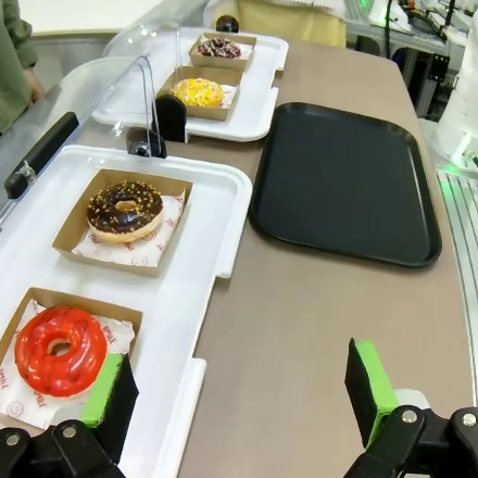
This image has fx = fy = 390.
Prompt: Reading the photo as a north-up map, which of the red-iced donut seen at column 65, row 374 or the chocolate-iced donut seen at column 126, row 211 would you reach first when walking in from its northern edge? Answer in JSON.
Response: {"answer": "the chocolate-iced donut"}

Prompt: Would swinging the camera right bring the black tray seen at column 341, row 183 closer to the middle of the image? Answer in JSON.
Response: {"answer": "yes"}

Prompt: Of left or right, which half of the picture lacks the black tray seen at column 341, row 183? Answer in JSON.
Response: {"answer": "left"}

